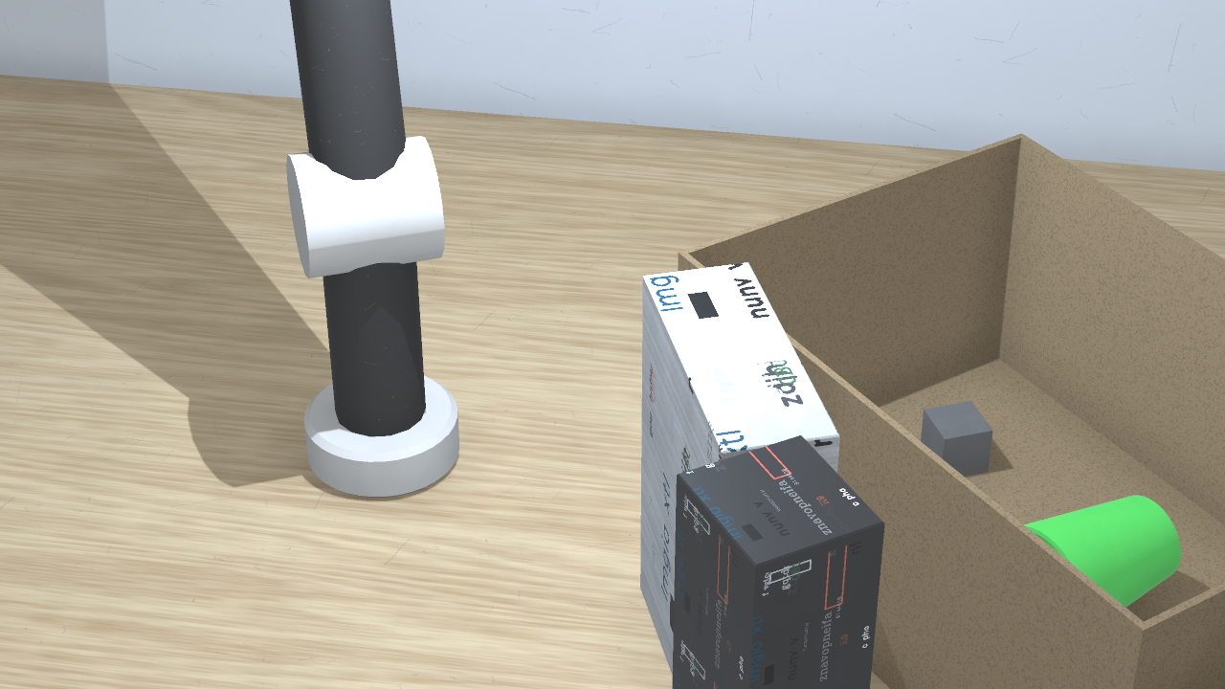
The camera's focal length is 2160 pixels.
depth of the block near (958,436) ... 1.32 m
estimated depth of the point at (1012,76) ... 1.64 m
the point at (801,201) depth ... 1.62 m
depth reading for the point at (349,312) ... 1.28 m
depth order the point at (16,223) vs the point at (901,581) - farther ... the point at (16,223)
